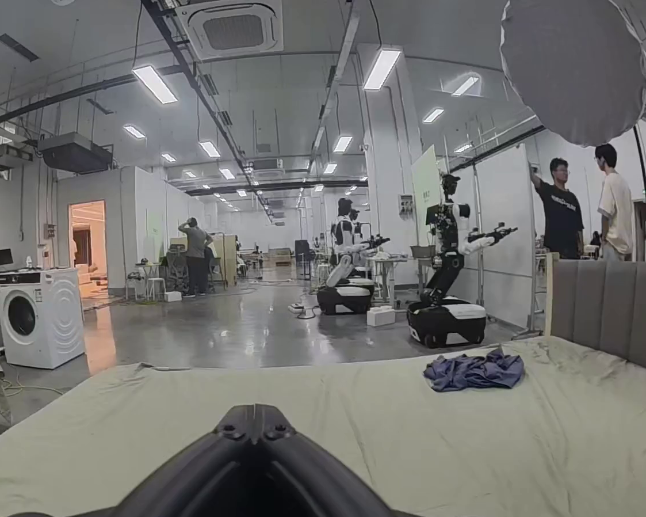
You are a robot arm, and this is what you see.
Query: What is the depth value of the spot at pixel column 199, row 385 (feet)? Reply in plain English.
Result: Depth: 3 feet.
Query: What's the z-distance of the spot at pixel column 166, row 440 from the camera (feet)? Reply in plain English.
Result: 2 feet, roughly.
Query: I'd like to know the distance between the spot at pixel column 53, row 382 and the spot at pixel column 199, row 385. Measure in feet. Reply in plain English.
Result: Approximately 6 feet.
